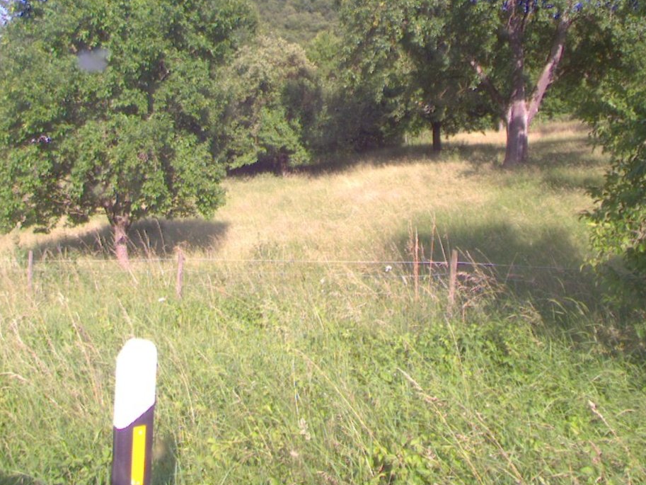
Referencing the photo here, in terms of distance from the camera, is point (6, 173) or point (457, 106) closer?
point (6, 173)

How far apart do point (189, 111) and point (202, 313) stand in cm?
656

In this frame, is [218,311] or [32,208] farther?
[32,208]

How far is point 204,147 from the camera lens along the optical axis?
1416cm

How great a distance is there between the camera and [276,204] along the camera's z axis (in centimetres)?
2839

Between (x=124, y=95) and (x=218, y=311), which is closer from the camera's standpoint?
(x=218, y=311)

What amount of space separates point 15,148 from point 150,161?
2.59m

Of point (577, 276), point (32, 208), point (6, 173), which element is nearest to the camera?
point (577, 276)

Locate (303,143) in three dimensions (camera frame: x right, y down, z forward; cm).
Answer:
(-103, -488, 3553)

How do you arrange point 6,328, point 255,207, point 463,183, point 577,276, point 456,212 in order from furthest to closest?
point 255,207 > point 463,183 > point 456,212 > point 577,276 > point 6,328

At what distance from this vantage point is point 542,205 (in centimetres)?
1784

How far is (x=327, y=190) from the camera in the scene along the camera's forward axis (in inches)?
1130

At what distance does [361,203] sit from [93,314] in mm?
17575

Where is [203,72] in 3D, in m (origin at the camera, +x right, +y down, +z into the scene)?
(-2.49, -3.39, 14.08)

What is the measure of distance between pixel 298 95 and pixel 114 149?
24351 millimetres

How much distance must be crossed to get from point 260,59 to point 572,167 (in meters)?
17.3

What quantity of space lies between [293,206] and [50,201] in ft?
42.3

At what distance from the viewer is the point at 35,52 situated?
508 inches

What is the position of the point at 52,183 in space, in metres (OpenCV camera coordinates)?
(-6.35, -1.31, 15.71)

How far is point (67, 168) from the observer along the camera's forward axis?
1368 centimetres

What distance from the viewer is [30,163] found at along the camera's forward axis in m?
12.8

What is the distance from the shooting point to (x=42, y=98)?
12.0 m

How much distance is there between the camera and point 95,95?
50.3ft
